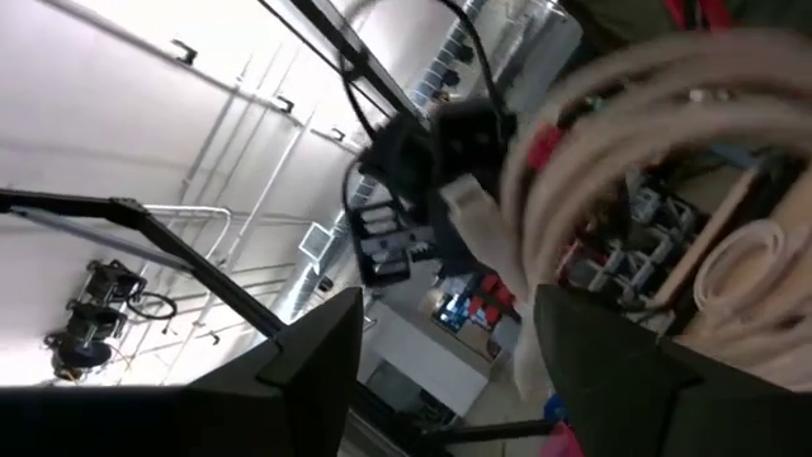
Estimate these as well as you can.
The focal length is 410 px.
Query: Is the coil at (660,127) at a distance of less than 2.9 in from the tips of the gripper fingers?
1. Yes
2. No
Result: 2
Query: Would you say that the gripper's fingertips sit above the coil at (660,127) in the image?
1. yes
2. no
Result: 2
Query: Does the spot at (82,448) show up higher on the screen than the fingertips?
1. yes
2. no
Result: 2
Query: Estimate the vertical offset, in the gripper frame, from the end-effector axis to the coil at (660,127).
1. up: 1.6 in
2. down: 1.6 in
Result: 1
